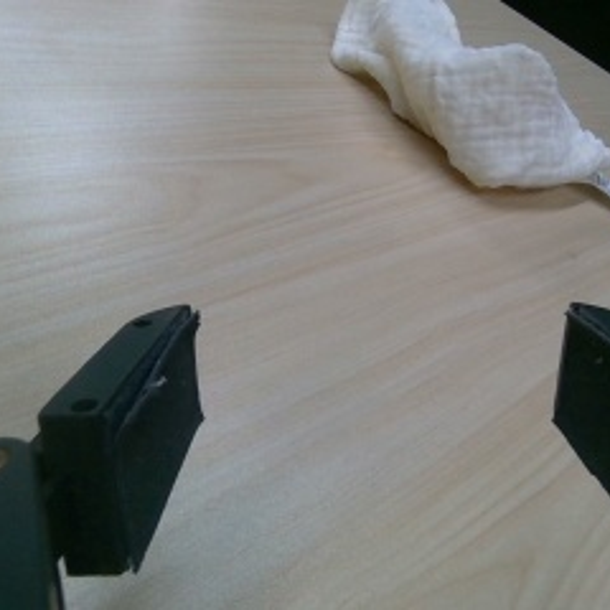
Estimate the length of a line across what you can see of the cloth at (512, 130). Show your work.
Physical size ≈ 6.9 cm
Endpoints: (470, 181), (555, 80)
Size in the image = √((555 − 470)² + (181 − 80)²) = 132 px
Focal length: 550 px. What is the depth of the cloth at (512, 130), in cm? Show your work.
Depth = focal length × physical size / size in the image = 550 × 6.9 / 132 = 28.8 cm
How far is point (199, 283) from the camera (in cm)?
19.6
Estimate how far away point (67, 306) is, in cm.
17.2
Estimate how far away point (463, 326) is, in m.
0.229
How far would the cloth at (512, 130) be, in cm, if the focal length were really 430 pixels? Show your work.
Depth = focal length × physical size / size in the image = 430 × 6.9 / 132 = 22.5 cm
